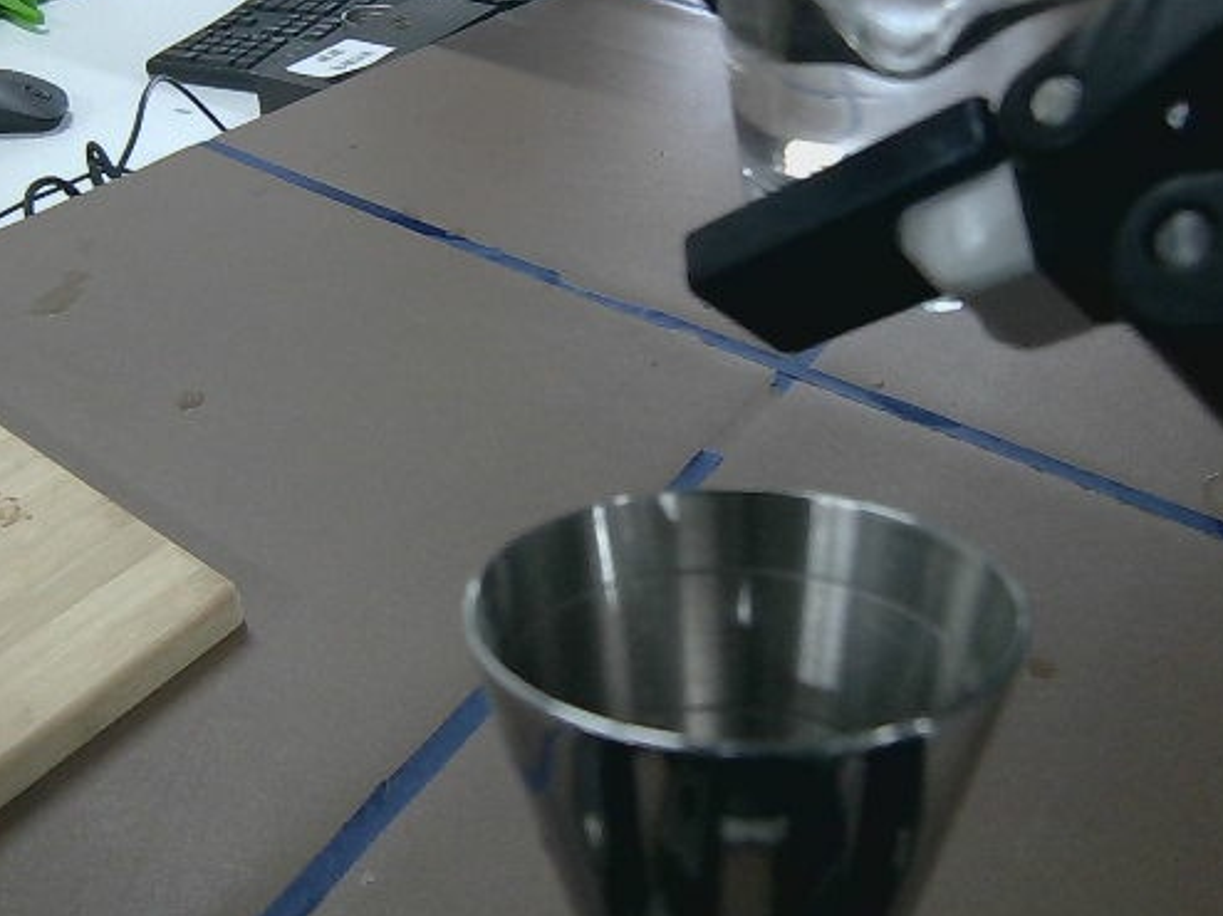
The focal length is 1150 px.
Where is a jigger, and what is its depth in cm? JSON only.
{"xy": [748, 652], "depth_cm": 15.0}
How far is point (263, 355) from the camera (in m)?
0.519
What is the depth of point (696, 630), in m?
0.149
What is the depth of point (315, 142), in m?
0.702
